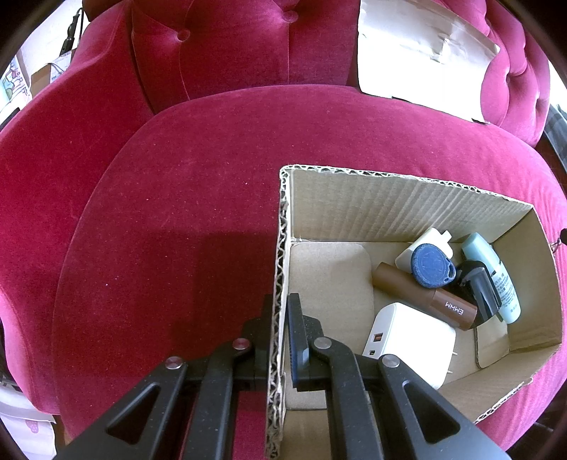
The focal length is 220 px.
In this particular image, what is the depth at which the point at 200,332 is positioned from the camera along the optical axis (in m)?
0.168

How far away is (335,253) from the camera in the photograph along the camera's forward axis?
0.201 m

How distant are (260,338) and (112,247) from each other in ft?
0.784

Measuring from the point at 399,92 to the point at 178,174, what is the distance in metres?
0.426

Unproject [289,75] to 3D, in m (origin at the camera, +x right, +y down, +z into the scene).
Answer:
(0.001, -0.370, 0.368)

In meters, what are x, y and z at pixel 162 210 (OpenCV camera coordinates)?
(-0.149, -0.046, 0.229)

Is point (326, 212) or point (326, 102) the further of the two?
point (326, 102)

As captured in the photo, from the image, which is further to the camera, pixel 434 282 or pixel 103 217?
pixel 103 217

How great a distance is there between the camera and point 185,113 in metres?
0.334

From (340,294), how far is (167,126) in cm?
40.7

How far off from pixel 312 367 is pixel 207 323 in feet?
0.399

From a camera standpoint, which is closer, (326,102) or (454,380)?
(454,380)

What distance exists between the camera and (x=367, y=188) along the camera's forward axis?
0.517ft

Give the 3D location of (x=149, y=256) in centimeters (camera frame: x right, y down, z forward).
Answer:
(-14.9, 0.8, 20.3)

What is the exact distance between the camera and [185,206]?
0.228 meters

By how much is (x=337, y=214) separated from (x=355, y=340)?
0.107m

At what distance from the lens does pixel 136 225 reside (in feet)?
0.731

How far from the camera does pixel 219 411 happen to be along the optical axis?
0.174ft

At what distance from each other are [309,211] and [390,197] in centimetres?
6.8

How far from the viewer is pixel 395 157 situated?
9.56 inches

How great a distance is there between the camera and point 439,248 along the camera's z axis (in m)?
0.156
